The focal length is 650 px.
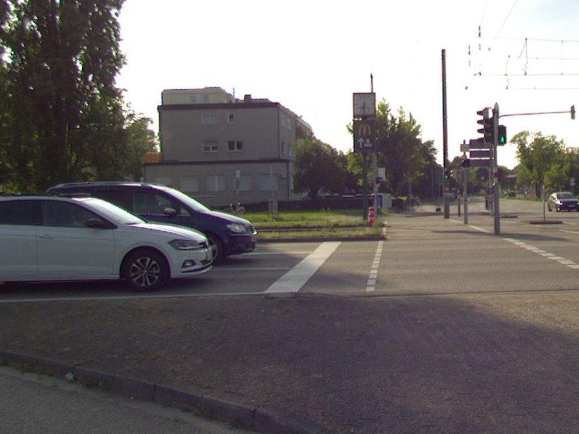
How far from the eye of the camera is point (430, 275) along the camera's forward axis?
1081 cm

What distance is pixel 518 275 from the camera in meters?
10.5

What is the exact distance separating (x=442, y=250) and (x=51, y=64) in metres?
38.0

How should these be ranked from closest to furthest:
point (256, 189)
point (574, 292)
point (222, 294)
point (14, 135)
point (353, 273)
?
point (574, 292) → point (222, 294) → point (353, 273) → point (14, 135) → point (256, 189)

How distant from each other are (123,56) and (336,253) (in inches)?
1640

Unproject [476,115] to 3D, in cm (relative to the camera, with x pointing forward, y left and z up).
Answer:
(1879, -559, 294)

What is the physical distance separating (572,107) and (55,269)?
37.6 metres

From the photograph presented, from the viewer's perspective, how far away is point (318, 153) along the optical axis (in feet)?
201

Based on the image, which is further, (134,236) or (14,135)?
(14,135)

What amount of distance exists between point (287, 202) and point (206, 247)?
59.5m

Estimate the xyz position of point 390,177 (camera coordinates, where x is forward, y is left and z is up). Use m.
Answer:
(59.49, -9.38, 3.55)

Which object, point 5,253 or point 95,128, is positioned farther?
point 95,128

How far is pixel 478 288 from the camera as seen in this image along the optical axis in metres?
9.33

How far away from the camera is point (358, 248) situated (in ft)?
53.7

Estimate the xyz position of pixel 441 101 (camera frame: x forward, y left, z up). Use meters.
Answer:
(37.52, -9.02, 6.65)

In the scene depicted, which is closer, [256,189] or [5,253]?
[5,253]

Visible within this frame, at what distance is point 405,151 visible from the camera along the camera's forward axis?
2359 inches

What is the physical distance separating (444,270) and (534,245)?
5.29 m

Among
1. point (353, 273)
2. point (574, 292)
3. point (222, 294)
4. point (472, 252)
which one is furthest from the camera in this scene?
point (472, 252)

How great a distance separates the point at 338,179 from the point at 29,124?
26244 mm

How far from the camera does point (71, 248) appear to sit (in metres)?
9.96

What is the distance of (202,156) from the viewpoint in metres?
73.7

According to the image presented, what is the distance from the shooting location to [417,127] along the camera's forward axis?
6091cm
